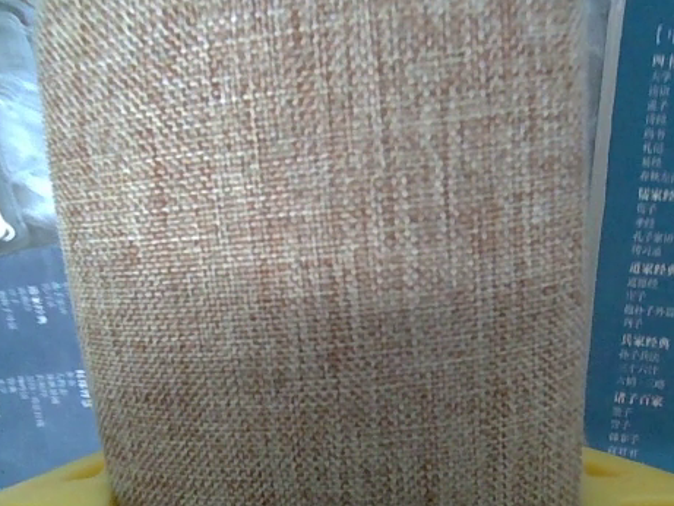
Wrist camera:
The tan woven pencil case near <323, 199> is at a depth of 58 mm.
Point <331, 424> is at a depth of 61 mm.
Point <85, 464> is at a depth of 86 mm.
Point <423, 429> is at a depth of 61 mm.
